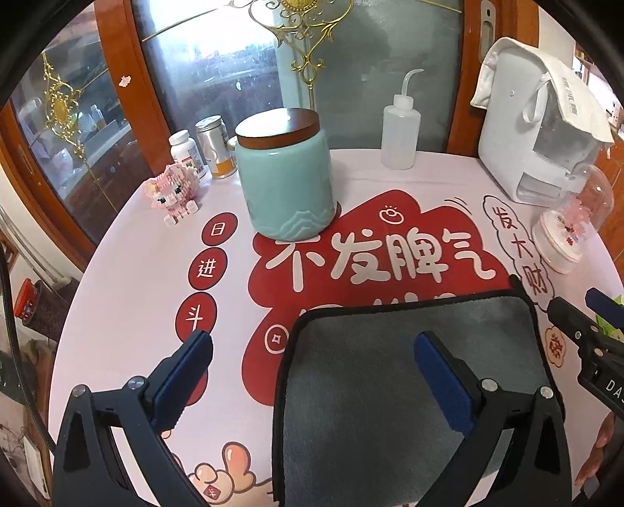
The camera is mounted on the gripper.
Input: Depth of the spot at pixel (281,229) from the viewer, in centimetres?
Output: Somewhere near 26.6 centimetres.
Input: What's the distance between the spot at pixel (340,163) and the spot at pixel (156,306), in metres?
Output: Best guess: 0.365 metres.
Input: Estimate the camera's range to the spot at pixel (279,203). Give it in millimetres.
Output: The depth is 241 millimetres.
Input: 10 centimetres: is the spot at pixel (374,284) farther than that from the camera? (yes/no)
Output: yes
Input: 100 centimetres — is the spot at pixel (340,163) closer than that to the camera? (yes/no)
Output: yes
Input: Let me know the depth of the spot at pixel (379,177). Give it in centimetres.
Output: About 36.1 centimetres from the camera.
